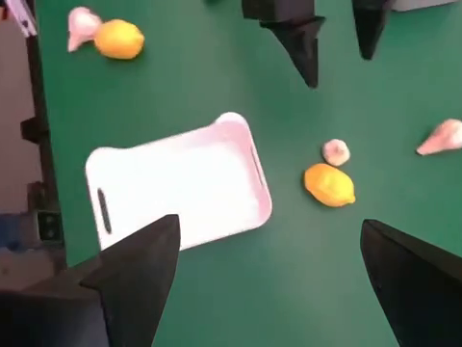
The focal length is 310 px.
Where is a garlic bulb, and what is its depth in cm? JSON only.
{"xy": [449, 138], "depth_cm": 41.2}
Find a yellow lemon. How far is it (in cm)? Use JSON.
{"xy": [327, 182], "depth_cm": 39.2}
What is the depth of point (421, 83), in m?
0.463
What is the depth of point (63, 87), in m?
0.471
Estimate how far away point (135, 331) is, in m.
0.072
